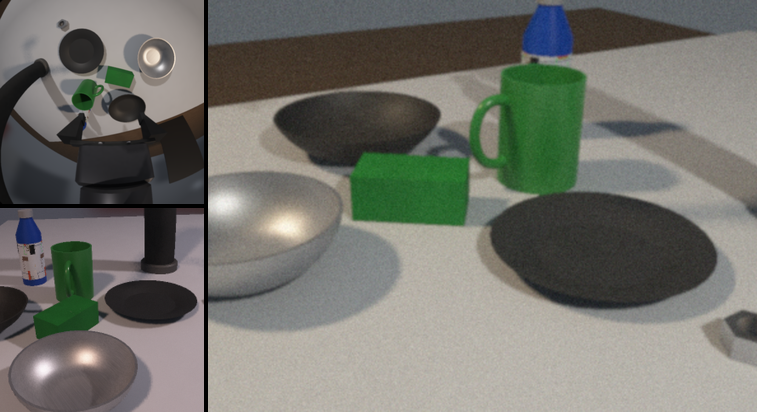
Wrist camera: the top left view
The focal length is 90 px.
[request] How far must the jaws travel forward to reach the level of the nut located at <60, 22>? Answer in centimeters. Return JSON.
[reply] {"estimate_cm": 24.1}
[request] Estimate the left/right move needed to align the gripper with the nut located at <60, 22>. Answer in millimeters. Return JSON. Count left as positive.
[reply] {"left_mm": 169}
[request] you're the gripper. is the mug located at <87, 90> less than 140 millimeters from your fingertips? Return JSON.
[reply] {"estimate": false}
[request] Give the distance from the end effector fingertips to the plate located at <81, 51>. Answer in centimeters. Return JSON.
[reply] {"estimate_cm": 26.4}
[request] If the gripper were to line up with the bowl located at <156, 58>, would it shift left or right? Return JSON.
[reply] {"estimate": "right"}
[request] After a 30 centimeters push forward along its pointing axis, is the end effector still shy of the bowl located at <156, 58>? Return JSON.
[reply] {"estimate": false}
